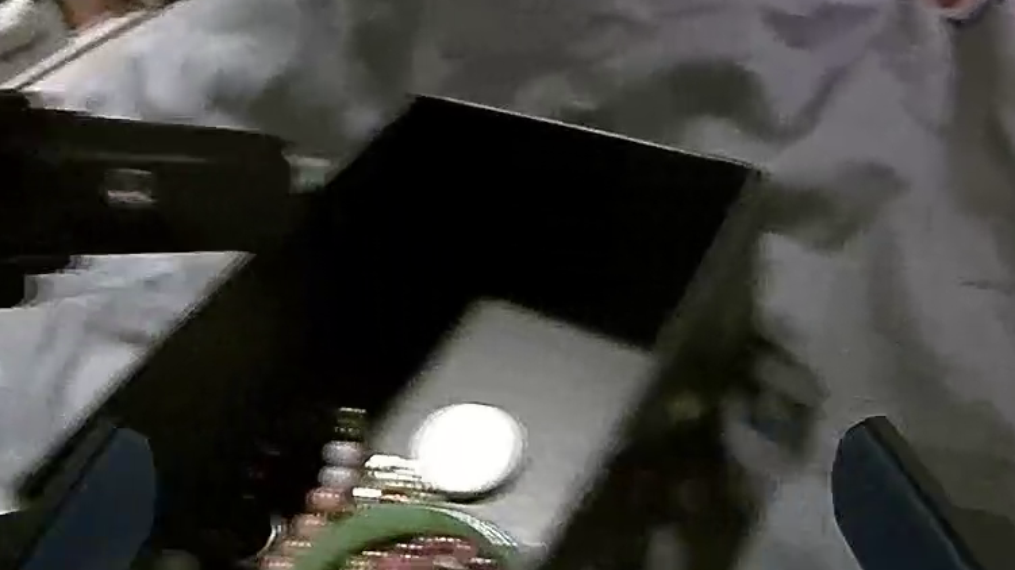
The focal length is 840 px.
Q1. How wide does the white disc at (464,450) measure?
[A] 5.3 centimeters [B] 3.2 centimeters
A1. [B] 3.2 centimeters

Q2. What is the distance between the black box at (553,273) and the white disc at (464,450), measured point to point?
[A] 3.7 centimeters [B] 6.5 centimeters
A2. [B] 6.5 centimeters

